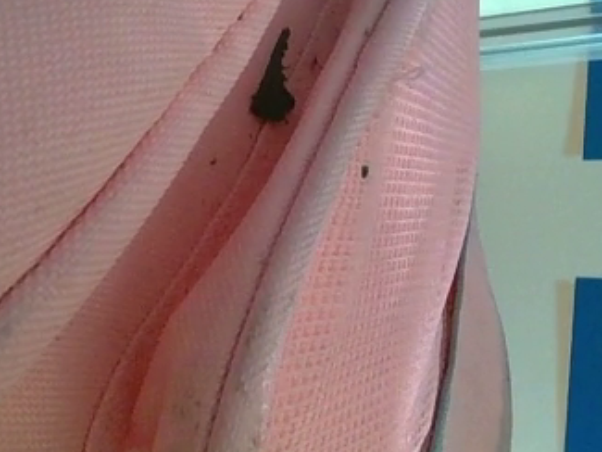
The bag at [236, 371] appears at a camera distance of 8 cm.
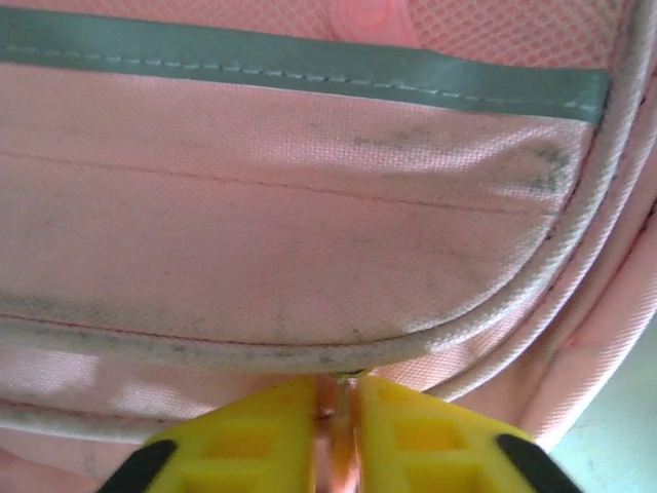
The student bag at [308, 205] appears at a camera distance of 8 cm.
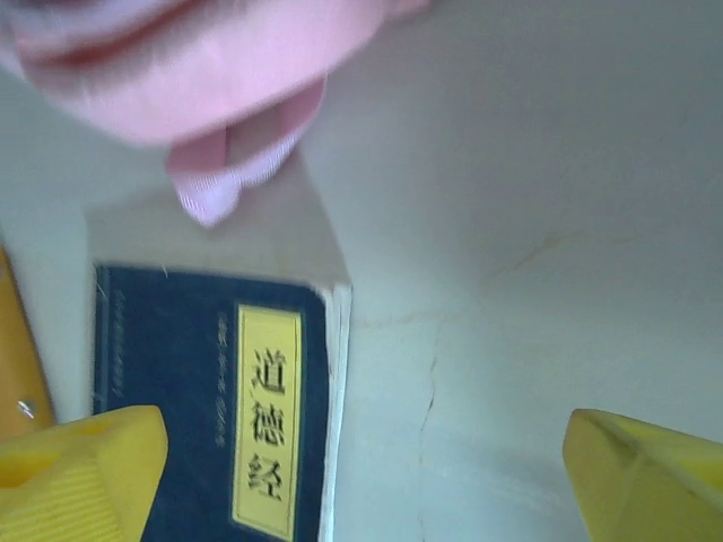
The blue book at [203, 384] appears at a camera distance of 19 cm.
